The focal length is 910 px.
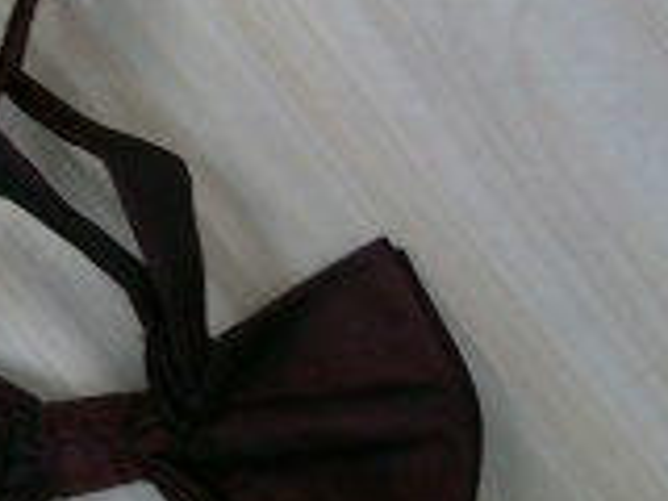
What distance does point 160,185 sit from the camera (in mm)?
136

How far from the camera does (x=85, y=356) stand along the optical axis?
0.158m

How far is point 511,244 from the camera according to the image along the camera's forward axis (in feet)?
0.531

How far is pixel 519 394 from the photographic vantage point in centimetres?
16.0

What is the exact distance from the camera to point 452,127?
0.163m

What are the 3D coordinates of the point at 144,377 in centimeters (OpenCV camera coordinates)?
(-3.3, 2.2, 15.8)

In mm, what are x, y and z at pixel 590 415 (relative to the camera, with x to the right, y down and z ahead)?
(45, 29, 160)

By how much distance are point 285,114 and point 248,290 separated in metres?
0.032

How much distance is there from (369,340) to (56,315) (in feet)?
0.181

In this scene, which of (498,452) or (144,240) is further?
(498,452)

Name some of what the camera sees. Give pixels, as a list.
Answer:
- bow tie (331,407)

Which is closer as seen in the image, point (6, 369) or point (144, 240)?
point (144, 240)

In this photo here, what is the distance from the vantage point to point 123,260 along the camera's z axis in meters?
0.137

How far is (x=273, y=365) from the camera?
0.149m

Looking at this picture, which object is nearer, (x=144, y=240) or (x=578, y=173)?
(x=144, y=240)

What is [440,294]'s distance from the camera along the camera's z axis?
16.1cm

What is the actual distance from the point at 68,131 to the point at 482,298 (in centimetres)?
7.5

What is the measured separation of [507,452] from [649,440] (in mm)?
25
